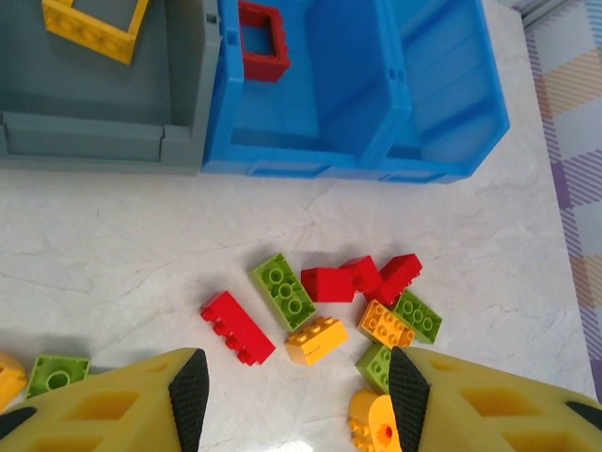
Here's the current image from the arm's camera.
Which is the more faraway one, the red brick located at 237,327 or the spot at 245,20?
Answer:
spot at 245,20
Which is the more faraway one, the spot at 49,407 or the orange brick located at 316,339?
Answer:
orange brick located at 316,339
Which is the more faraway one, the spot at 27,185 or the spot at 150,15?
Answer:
spot at 150,15
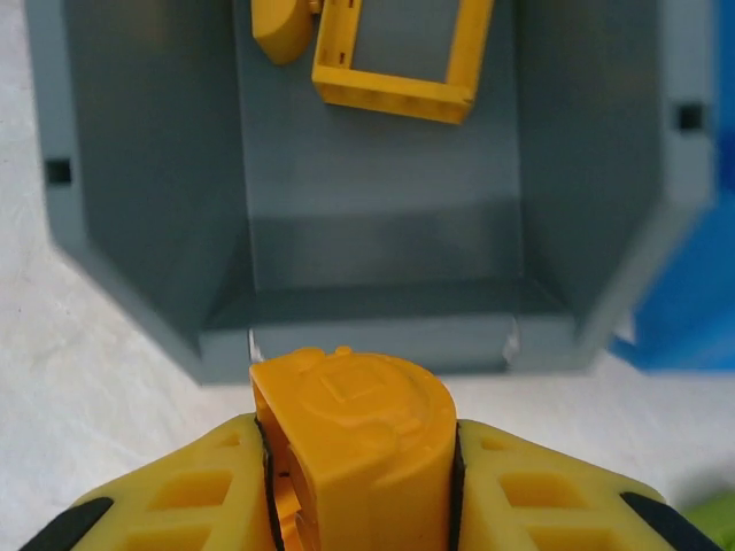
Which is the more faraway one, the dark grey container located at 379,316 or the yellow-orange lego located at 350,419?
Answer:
dark grey container
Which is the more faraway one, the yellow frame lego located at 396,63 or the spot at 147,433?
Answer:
spot at 147,433
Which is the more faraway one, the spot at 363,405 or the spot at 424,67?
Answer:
spot at 424,67
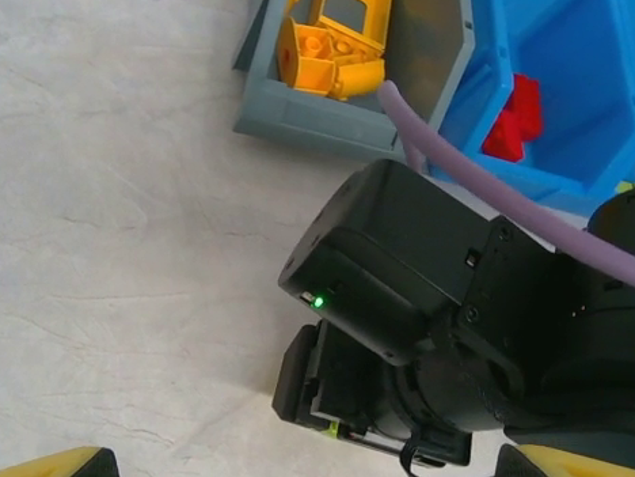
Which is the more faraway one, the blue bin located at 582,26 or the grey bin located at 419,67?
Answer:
blue bin
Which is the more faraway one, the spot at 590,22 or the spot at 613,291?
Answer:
spot at 590,22
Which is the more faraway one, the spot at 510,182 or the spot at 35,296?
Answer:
spot at 510,182
